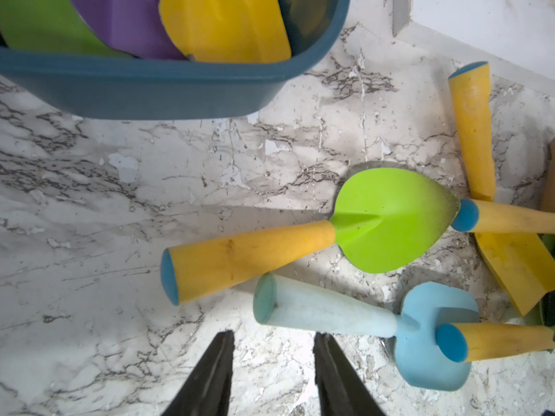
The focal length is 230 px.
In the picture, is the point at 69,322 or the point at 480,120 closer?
the point at 69,322

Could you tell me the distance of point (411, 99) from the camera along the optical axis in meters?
0.20

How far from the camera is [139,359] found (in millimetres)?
126

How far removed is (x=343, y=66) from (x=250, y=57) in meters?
0.09

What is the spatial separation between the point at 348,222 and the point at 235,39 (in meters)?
0.13

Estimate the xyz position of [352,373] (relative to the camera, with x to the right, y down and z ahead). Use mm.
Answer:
(23, 47, 71)

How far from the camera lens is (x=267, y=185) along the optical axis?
156 millimetres

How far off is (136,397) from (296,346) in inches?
3.78

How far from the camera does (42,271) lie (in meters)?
0.12

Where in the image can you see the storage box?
(116, 89)

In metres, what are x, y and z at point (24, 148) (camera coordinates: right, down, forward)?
(-0.128, -0.028, 0.116)

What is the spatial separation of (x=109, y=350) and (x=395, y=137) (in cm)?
23.7

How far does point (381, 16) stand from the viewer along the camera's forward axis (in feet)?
0.65

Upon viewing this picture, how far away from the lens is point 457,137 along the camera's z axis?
219 mm

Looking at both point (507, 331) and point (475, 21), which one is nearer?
point (507, 331)

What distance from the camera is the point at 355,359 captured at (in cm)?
16.9

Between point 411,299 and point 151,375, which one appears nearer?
point 151,375

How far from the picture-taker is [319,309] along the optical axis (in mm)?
128
